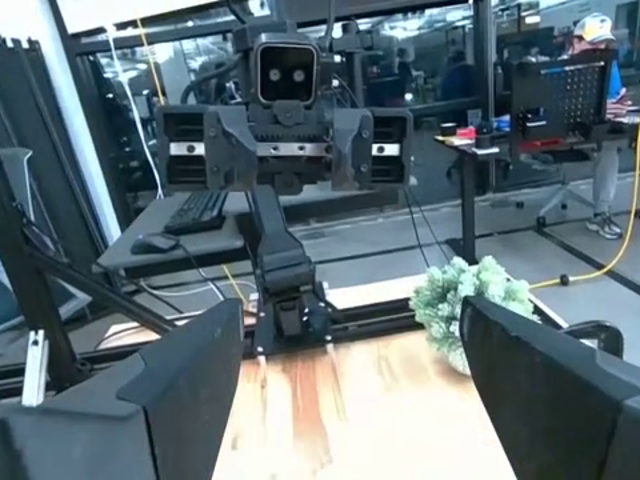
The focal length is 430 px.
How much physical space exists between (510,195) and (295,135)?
150.17 inches

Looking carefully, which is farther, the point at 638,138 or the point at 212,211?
the point at 638,138

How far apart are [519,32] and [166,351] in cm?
392.8

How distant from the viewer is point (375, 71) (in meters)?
3.561

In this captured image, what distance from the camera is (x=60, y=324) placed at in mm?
632

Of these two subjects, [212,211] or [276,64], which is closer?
[276,64]

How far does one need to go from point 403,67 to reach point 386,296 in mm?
3225

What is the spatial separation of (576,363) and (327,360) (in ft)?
1.958

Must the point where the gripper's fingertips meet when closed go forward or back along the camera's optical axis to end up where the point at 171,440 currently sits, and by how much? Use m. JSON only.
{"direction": "back", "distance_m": 0.044}

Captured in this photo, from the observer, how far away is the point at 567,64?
81.09 inches

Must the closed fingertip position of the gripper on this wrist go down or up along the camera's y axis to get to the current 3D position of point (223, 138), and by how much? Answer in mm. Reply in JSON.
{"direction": "up", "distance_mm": 88}

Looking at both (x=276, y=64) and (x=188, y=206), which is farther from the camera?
(x=188, y=206)

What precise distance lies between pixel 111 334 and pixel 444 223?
301.2 cm

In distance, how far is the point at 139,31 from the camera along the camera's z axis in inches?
127.11

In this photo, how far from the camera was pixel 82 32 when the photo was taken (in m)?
3.210

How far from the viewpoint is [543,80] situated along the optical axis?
207.0cm

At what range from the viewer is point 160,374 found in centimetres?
6.6

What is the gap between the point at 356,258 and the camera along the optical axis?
305.6 cm

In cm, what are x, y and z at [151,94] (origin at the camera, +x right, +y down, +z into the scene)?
(-134.6, -116.6, 341.5)

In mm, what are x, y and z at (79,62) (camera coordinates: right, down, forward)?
(-1837, -1359, 3246)

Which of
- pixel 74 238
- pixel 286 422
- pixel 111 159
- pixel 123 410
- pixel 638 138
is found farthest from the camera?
pixel 111 159

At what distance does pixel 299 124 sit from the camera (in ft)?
1.026

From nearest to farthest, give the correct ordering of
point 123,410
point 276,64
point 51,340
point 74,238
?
point 123,410, point 276,64, point 51,340, point 74,238

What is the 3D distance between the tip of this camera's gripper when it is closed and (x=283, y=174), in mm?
226

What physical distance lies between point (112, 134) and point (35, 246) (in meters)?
3.317

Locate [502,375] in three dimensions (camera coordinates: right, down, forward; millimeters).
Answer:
(36, 27, 86)

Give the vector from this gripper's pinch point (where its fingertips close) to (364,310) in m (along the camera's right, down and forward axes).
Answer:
(0.066, 0.100, 0.621)
